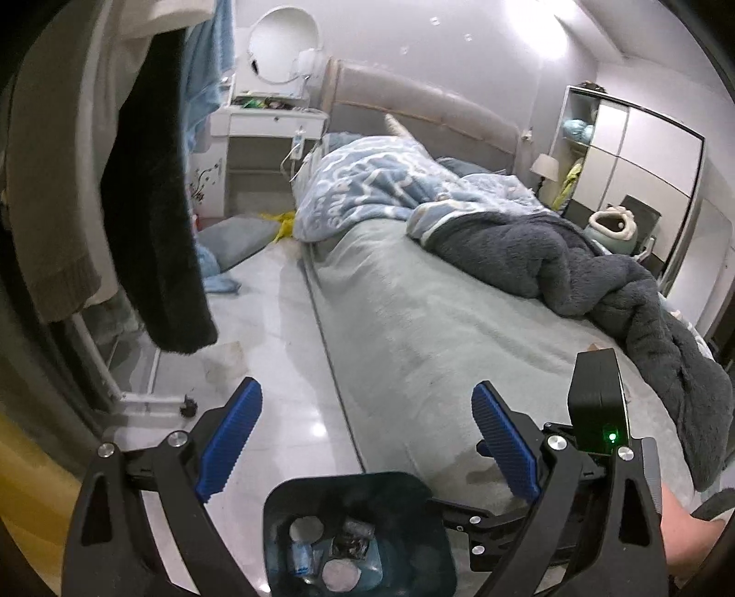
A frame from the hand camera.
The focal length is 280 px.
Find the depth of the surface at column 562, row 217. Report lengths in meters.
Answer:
2.056 m.
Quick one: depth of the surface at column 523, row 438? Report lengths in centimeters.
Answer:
7.2 cm.
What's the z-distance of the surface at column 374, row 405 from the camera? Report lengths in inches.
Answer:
18.4 in.
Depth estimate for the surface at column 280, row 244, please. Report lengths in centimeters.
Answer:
137.7 cm.
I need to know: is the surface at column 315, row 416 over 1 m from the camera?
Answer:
No.
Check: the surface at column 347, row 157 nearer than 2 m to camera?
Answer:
Yes.
